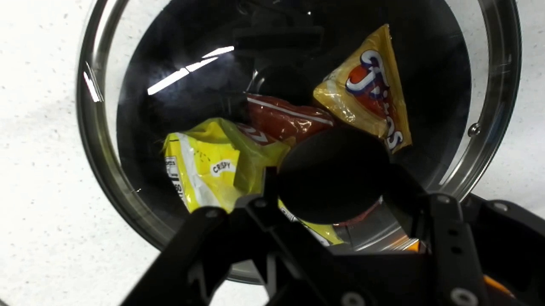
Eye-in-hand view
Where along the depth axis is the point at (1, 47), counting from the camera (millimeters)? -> 233 mm
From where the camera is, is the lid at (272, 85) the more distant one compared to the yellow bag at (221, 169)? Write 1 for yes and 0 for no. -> 1
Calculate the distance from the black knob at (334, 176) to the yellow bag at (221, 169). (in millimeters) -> 72 mm
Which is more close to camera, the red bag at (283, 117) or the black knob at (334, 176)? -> the black knob
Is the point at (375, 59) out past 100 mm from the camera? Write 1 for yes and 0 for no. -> 1
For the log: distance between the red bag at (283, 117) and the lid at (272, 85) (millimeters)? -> 44 mm
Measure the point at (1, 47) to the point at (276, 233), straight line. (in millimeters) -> 266 mm
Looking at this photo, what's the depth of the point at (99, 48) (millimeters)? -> 177 mm
